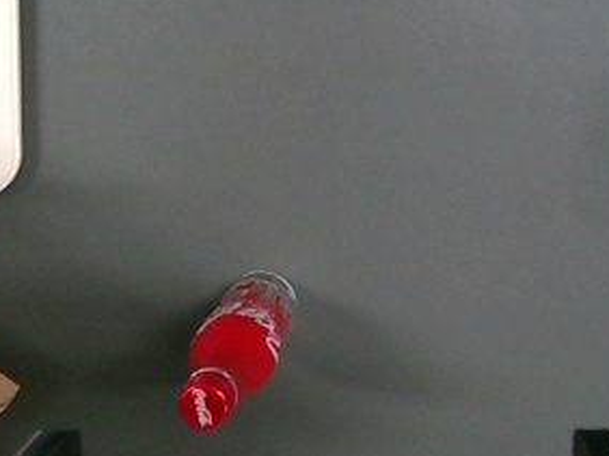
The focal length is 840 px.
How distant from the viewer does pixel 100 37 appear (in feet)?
1.981

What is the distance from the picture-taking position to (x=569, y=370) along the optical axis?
615mm

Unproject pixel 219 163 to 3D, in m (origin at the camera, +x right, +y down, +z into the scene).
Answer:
(-0.061, -0.048, 0.612)

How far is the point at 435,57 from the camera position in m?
0.581

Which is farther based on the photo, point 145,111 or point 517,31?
point 145,111

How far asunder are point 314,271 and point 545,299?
0.171 meters

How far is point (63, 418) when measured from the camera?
0.664 m

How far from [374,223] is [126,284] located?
19.1 cm

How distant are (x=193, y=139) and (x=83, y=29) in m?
0.112

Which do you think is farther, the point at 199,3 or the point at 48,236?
the point at 48,236

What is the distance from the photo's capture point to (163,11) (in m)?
0.595

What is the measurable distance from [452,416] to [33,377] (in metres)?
0.319

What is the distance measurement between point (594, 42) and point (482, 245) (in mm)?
166

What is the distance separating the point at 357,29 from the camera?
22.94 inches

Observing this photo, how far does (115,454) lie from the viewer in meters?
0.666

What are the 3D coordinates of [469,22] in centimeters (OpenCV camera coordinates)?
(11.7, -14.6, 57.4)

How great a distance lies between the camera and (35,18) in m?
0.606

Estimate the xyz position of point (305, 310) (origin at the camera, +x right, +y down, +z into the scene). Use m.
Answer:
(0.002, 0.060, 0.627)

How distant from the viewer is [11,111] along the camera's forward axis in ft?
2.035

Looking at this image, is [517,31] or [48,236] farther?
[48,236]

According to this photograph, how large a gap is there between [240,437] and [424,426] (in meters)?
0.139
